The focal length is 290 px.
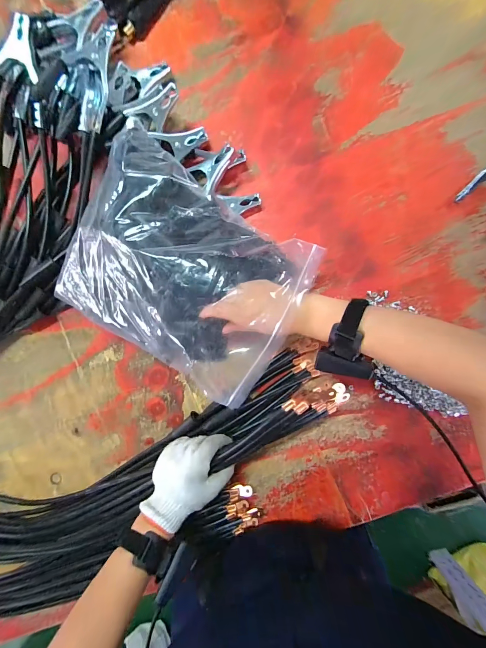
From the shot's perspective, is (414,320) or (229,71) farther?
(229,71)

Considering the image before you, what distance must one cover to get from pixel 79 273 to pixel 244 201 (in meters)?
0.27

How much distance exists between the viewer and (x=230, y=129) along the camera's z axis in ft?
1.60

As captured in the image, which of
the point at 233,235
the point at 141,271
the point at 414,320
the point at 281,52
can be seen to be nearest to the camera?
the point at 414,320

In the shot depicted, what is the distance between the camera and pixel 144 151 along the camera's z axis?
0.39m

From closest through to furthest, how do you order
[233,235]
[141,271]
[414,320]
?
[414,320], [141,271], [233,235]

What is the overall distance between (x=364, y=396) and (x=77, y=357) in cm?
49.6

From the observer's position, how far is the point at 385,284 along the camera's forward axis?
0.49 metres

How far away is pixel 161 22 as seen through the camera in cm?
48.1

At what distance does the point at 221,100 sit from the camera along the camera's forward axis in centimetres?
48.5

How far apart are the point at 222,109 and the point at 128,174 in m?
0.23

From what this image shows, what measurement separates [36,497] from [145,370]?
300mm

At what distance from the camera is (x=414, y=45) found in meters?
0.48

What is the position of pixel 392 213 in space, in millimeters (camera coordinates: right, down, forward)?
(250, -185, 489)

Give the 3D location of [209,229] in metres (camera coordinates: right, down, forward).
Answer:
(-0.044, -0.125, 0.387)

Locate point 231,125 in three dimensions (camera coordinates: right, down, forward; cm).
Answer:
(-2.0, -33.1, 48.7)

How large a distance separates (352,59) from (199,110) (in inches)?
10.39

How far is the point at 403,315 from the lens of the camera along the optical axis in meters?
0.31

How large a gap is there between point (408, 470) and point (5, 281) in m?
0.73

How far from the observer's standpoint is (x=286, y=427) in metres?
0.39

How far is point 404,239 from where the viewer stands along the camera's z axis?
1.584 ft

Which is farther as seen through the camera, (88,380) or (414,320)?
(88,380)

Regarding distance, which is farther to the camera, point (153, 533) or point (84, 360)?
point (84, 360)
